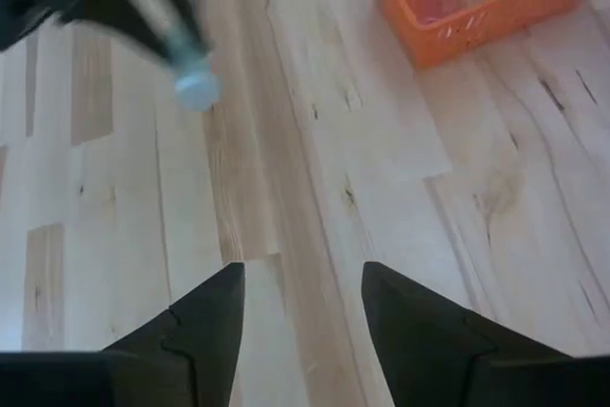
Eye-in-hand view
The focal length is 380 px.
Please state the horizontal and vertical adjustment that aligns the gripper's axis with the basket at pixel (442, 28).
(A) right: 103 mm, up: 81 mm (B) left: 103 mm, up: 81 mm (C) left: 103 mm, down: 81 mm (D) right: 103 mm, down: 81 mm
A
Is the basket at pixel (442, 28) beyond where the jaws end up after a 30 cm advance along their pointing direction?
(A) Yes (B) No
B
